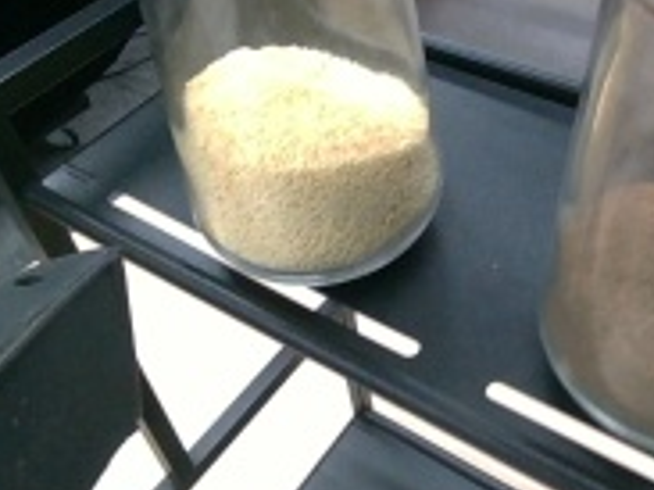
the slotted top shelf at pixel column 480, row 316 camera distance:
198 millimetres.
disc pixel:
Not in the image.
spatial distance the point at column 176, row 119 to the point at column 512, row 416:
105 millimetres.
camera range to the point at column 269, row 234:
195 millimetres.
